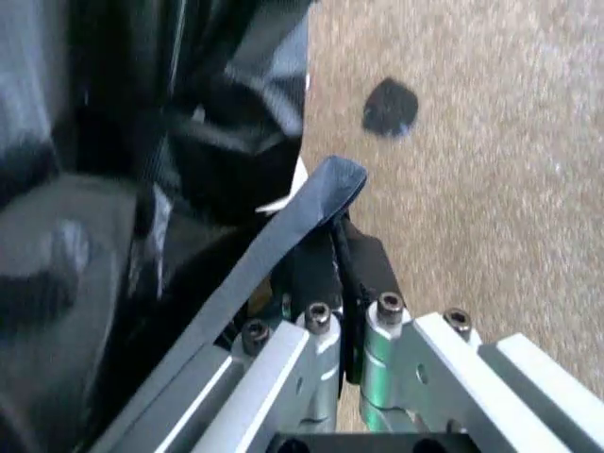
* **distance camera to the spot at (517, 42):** 34 centimetres
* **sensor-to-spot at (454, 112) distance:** 35 centimetres
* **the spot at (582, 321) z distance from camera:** 26 centimetres
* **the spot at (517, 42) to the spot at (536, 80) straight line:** 4 centimetres
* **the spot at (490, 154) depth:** 32 centimetres
